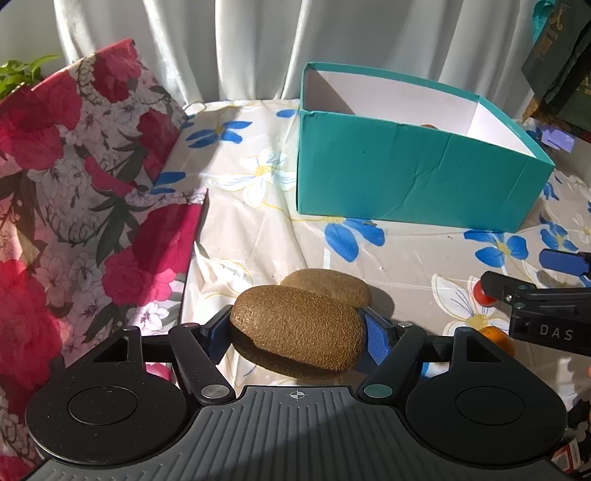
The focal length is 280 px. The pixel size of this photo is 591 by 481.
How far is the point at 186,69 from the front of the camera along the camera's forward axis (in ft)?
1.378

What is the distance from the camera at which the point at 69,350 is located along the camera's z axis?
16.7cm

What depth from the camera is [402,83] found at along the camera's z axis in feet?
1.114

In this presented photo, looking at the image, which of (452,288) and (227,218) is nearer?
(452,288)

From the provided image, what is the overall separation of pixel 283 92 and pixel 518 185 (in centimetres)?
44.3

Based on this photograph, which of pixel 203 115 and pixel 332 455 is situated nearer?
pixel 332 455

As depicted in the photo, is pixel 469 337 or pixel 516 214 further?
pixel 516 214

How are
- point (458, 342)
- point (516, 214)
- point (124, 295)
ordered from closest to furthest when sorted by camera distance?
1. point (458, 342)
2. point (124, 295)
3. point (516, 214)

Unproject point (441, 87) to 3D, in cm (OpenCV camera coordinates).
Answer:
(22.4, -24.0, 33.2)

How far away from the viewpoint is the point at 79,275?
0.672ft

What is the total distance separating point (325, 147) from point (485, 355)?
191 millimetres

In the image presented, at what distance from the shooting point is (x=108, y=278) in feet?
0.720

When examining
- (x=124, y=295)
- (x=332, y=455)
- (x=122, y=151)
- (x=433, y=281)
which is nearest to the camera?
(x=332, y=455)

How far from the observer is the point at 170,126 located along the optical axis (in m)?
0.366

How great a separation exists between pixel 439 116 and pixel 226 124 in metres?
0.349

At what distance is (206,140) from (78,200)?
0.723 feet

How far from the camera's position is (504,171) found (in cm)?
21.0

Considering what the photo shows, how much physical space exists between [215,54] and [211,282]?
444 mm

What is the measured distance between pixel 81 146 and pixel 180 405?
0.300 metres

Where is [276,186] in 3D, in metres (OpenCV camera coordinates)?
(-0.020, -0.063, 0.297)

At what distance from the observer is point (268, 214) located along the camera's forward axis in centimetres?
27.4

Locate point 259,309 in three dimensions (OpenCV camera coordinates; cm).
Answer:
(-1.7, 3.0, 12.4)

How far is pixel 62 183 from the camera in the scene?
191 mm
